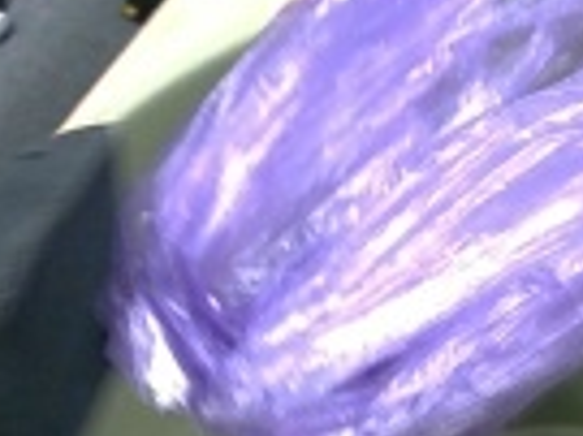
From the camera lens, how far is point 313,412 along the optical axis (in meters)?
0.118

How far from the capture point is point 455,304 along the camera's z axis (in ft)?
0.384

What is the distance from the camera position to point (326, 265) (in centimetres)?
12.4

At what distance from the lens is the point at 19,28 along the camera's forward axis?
189.1 centimetres

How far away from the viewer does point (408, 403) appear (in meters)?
0.119

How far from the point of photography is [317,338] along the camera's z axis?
12.0 centimetres

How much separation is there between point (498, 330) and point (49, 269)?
0.191 feet

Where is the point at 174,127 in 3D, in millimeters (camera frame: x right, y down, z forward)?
(-28, -22, 226)

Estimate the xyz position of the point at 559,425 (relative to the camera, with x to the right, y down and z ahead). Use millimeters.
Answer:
(97, 74, 336)

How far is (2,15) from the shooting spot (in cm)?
187.2

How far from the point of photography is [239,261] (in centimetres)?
11.3

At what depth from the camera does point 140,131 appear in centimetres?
22.3

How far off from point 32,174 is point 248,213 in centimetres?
2.9

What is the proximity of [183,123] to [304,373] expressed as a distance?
0.118 metres

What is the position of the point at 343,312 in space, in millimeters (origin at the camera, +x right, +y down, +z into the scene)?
(7, 12, 120)
